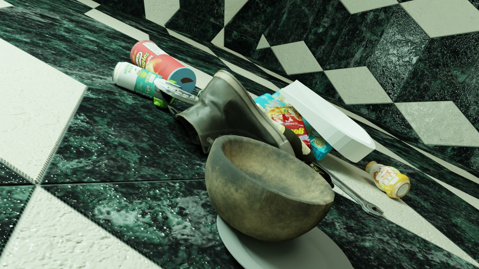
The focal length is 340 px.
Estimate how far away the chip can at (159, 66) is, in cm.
91.1
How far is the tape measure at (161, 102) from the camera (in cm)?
73.5
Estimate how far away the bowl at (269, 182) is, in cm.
43.1
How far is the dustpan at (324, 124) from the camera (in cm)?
85.7
